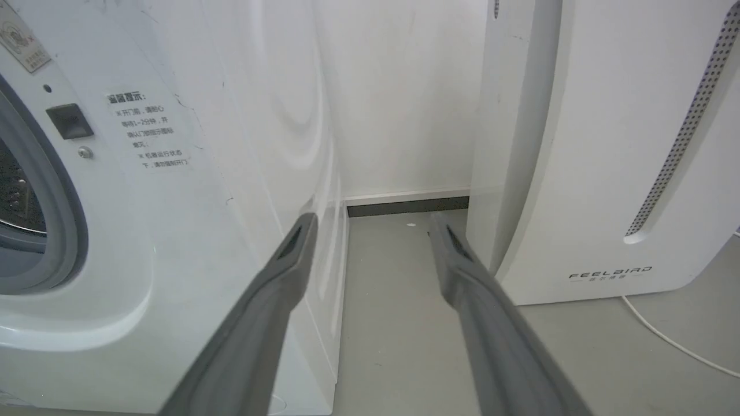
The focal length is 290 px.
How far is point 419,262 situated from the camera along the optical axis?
68.2 centimetres

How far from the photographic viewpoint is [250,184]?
22.3 centimetres

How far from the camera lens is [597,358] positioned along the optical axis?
47.1 centimetres

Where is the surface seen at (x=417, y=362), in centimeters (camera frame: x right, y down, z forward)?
(8.8, 27.6, 50.2)

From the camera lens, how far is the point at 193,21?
16.1 cm

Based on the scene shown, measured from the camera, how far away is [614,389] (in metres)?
0.431

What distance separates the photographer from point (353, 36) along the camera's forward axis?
581mm

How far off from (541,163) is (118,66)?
1.362ft

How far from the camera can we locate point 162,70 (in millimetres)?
146

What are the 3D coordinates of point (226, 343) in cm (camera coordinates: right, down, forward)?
(-3.1, 3.0, 6.2)

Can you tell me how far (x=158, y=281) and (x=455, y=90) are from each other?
640mm

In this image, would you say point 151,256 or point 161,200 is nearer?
point 161,200

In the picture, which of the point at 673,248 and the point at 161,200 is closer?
the point at 161,200

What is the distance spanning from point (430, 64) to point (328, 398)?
65.2cm

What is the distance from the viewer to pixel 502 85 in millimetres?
402

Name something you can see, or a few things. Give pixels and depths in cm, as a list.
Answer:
- wall (399,104): 65.9 cm
- grey door seal (64,231): 23.5 cm
- white appliance (577,173): 35.8 cm

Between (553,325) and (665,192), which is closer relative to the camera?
(665,192)

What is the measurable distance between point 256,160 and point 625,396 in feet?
2.053
